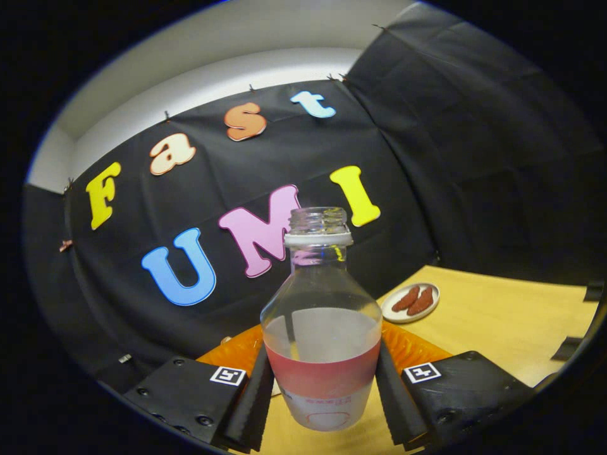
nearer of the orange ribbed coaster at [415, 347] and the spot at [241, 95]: orange ribbed coaster at [415, 347]
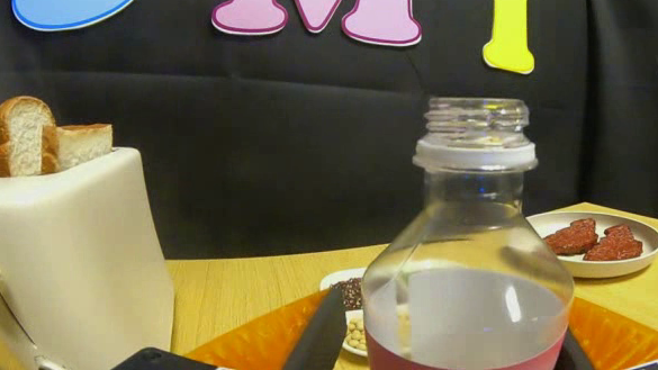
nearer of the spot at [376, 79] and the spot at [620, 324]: spot at [620, 324]
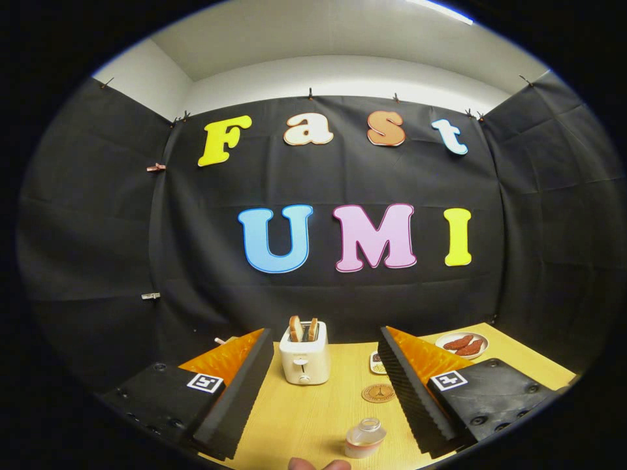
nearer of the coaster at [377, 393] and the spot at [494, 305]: coaster at [377, 393]
